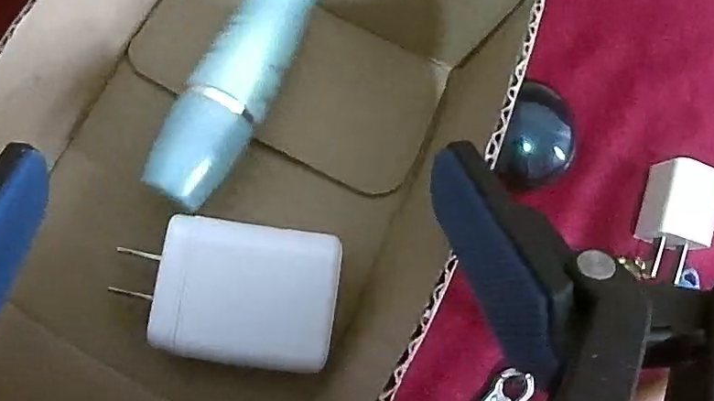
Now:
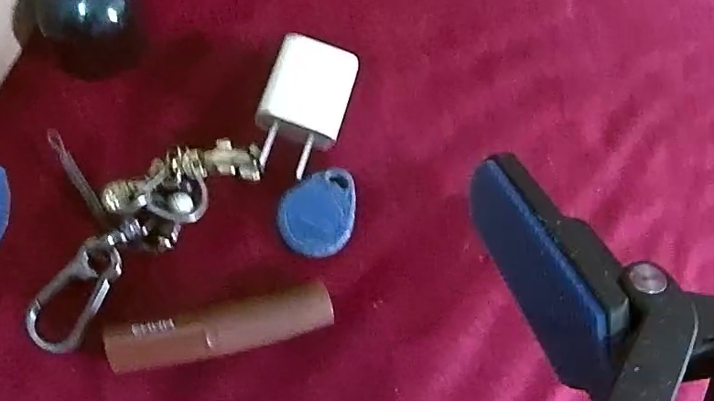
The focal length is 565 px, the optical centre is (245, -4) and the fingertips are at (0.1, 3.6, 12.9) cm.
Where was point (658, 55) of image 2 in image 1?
out of view
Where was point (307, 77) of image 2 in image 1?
[689, 196]
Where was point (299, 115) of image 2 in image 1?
[691, 231]
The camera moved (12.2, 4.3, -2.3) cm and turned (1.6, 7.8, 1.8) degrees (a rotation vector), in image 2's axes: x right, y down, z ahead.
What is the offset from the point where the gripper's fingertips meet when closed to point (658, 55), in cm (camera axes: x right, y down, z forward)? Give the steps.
Match in image 1: out of view, so can't triangulate
Depth by eye: about 22.6 cm
Right of the camera: about 20.7 cm
Down from the camera: about 2.9 cm
From the fingertips = (right, down, depth) - fingertips = (20.7, 2.9, 22.6) - (0.1, 3.6, 12.9) = (20.6, -0.7, 9.7) cm
Between the fingers? no
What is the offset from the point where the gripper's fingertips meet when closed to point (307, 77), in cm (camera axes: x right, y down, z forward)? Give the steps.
Match in image 1: (689, 196)
Lens distortion: too large to triangulate
Depth by eye: about 18.7 cm
Right of the camera = (x - centre x) * depth / focal length = (307 - 245) * 18.7 / 565 = 2.1 cm
Down from the camera = (y - centre y) * depth / focal length = (77 - (-4)) * 18.7 / 565 = 2.7 cm
From the fingertips = (right, down, depth) - fingertips = (2.1, 2.7, 18.7) - (0.1, 3.6, 12.9) = (2.0, -0.9, 5.8) cm
Between the fingers? no
